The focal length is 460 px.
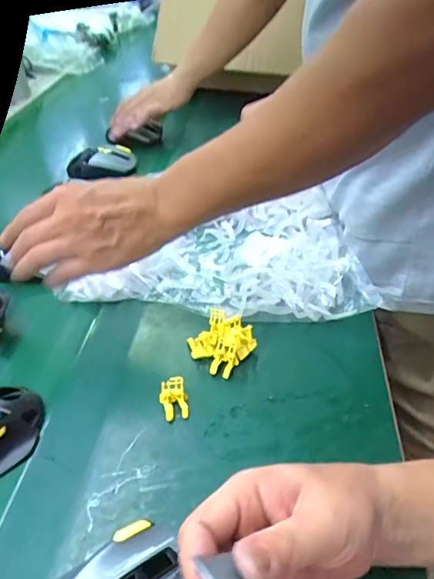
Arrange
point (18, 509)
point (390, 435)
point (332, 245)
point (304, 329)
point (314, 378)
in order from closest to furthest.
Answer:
point (18, 509) → point (390, 435) → point (314, 378) → point (304, 329) → point (332, 245)

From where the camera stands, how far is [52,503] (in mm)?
346

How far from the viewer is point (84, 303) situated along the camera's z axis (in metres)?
0.542

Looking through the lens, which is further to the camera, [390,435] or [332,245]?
[332,245]

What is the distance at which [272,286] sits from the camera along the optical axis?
0.527 m

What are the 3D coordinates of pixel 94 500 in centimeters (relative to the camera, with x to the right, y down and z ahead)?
(-9.3, 15.9, 35.0)

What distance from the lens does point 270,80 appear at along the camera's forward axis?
1.064 metres

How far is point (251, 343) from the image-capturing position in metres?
0.461

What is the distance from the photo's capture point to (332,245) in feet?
1.854

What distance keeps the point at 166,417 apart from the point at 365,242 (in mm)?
282

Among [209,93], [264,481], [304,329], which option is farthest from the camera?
[209,93]

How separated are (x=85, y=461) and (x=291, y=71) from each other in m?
0.942

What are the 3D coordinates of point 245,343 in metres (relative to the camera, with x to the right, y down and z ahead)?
(0.028, 0.053, 0.460)

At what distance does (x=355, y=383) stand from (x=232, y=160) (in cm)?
23.5

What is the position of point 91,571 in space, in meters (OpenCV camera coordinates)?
(-0.077, 0.172, 0.283)

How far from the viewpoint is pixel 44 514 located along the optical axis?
33.9 centimetres

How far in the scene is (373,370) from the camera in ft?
1.445

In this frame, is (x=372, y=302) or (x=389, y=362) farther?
(x=389, y=362)

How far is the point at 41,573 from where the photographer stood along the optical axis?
30.6 centimetres

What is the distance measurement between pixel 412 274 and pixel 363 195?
3.83 inches

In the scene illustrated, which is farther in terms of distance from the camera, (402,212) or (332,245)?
(332,245)

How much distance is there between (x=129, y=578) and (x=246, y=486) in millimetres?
98

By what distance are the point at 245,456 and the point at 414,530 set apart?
0.137 meters
